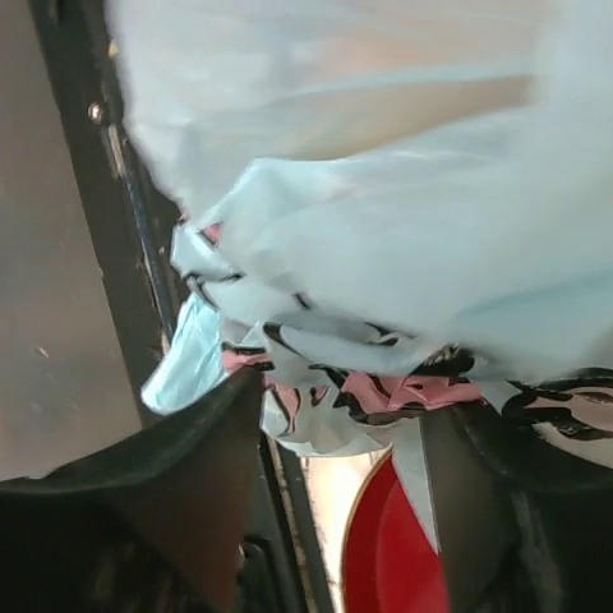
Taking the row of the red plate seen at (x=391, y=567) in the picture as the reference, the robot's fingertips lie above it.
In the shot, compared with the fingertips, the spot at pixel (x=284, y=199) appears higher.
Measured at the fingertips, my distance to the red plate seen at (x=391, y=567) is 20 centimeters.
